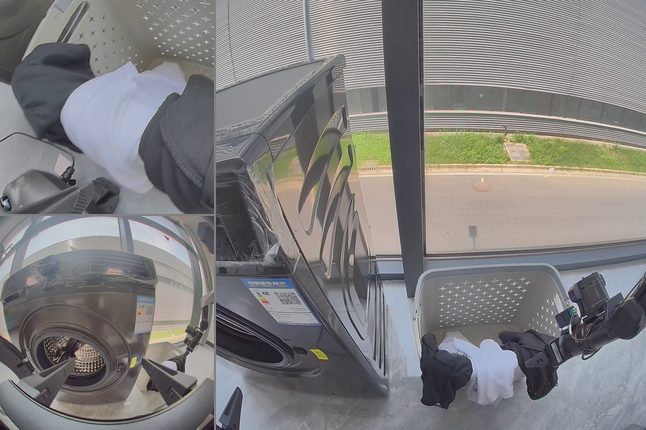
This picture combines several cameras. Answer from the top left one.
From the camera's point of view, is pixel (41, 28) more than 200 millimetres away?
yes
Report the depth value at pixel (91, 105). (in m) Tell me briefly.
Relative to the camera, pixel (91, 105) sits at a depth of 0.184 metres.
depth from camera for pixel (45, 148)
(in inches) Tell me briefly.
In camera coordinates, pixel (45, 148) has a depth of 27.8 inches.
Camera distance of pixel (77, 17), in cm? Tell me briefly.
Pixel (77, 17) appears at a camera distance of 29.6 centimetres.
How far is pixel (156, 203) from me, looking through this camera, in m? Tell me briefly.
The camera is separated from pixel (156, 203) by 0.398 metres.
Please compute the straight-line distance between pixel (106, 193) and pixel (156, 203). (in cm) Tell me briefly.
The estimated distance from pixel (156, 203) to pixel (106, 193) is 13.8 centimetres.
